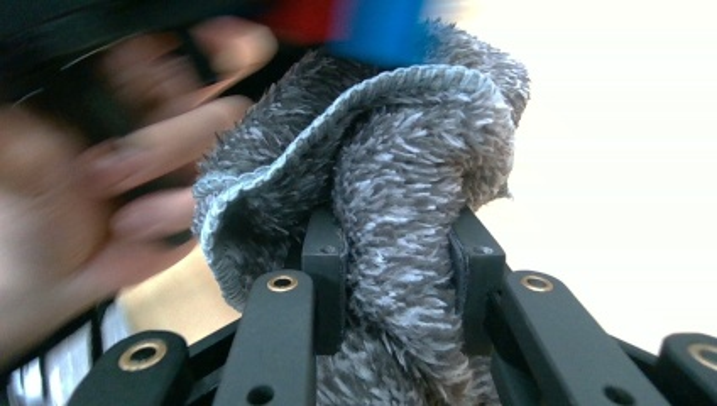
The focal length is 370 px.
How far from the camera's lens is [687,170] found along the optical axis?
188 millimetres

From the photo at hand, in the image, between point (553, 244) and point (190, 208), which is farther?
point (553, 244)

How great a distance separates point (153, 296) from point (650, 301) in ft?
1.01

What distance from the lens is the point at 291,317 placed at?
6.1cm

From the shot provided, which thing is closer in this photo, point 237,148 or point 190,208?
point 237,148

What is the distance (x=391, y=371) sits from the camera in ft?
0.25

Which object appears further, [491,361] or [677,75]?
[677,75]

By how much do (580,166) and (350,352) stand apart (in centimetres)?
19.8

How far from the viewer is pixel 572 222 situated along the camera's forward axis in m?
0.19

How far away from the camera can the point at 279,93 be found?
0.10 m

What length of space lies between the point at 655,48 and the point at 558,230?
0.19 metres

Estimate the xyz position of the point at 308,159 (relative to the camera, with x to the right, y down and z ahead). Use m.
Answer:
(-0.012, -0.010, 0.088)

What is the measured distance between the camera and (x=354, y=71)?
0.318ft

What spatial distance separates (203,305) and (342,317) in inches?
8.14

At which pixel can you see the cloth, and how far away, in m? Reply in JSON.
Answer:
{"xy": [398, 193], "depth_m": 0.082}

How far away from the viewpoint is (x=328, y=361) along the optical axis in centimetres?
8.0

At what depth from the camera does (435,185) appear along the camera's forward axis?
8.2cm

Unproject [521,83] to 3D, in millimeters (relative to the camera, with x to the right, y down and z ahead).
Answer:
(43, -31, 96)
